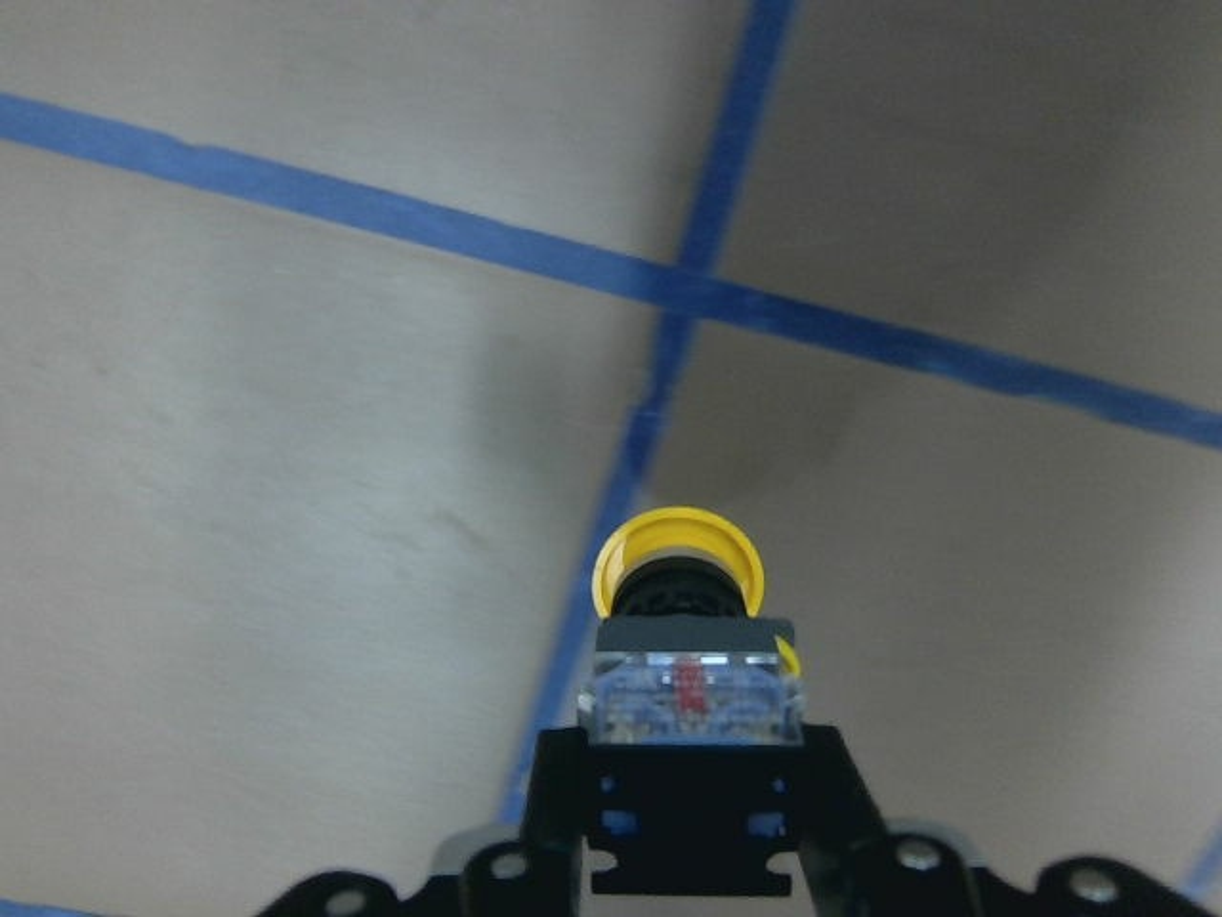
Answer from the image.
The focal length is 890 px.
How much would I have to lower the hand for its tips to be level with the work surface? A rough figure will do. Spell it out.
Nine centimetres.
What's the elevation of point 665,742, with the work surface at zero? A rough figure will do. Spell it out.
Eleven centimetres.
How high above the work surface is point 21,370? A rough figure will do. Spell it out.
Zero centimetres.
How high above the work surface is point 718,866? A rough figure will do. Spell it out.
Eleven centimetres.
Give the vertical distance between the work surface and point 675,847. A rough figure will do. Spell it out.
Eleven centimetres.
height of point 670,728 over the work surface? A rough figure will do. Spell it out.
Eleven centimetres.
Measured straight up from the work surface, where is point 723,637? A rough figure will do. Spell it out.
Nine centimetres.
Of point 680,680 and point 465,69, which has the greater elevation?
Point 680,680.
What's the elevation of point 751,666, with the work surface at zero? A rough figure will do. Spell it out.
Nine centimetres.
